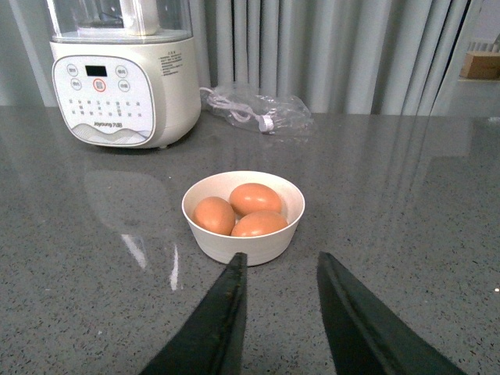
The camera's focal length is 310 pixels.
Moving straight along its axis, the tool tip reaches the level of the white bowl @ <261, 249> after 5.3 in.
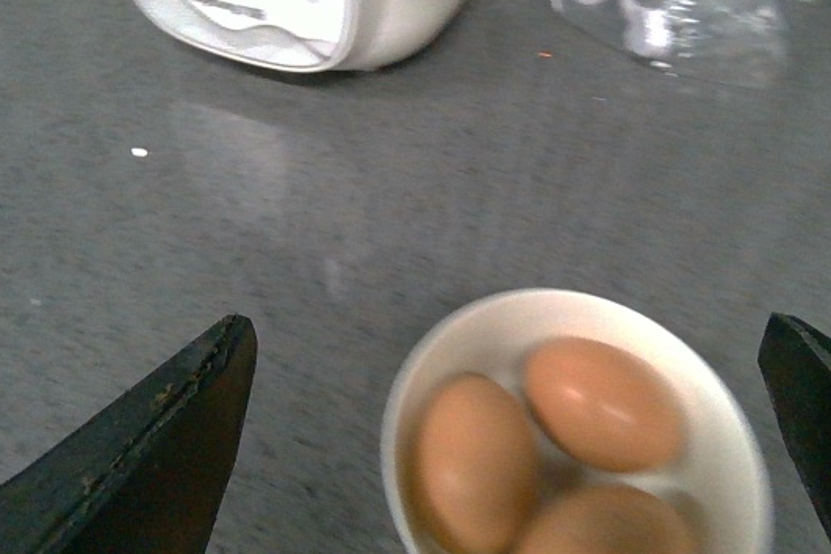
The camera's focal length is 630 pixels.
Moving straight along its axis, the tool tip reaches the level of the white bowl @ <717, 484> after 2.0 in.
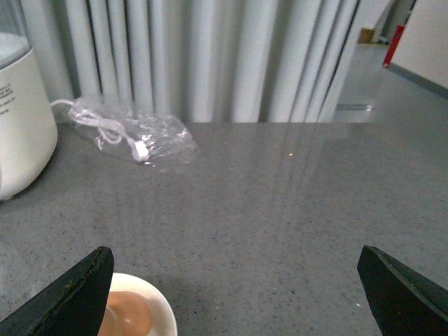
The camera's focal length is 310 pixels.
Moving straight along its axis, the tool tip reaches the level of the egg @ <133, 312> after 3.4 in.
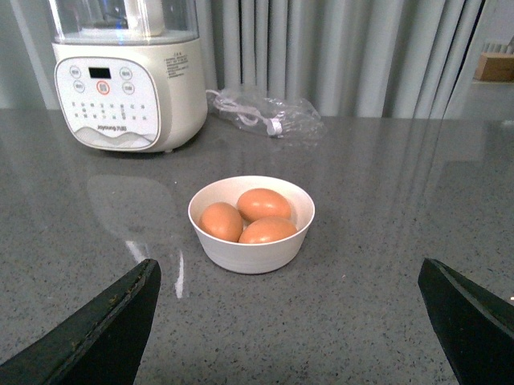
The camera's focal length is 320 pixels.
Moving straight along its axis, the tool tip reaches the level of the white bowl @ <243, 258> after 5.1 in.
